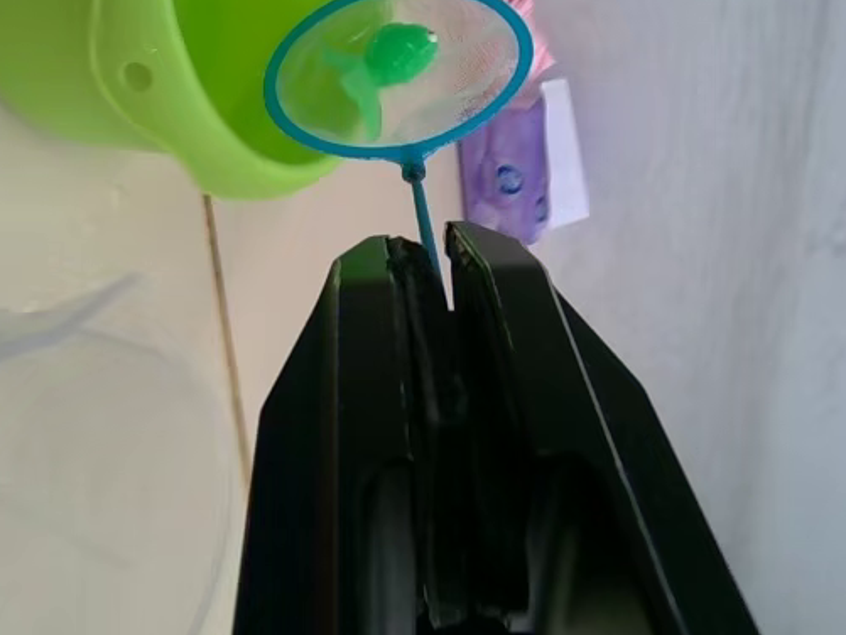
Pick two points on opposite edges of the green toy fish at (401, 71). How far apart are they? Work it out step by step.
Actual size ~ 2.6 cm
Edge pixels: (350, 97), (434, 55)
Size in the image = sqrt((434 - 350)**2 + (97 - 55)**2) = 94 px
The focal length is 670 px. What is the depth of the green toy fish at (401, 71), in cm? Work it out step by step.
Depth = focal length * actual size / size in the image = 670 * 2.6 / 94 = 18.5 cm
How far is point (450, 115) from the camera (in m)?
0.170
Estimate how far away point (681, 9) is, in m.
0.611
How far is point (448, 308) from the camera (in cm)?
7.7
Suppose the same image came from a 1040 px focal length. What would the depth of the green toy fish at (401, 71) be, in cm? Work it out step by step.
Depth = focal length * actual size / size in the image = 1040 * 2.6 / 94 = 28.8 cm
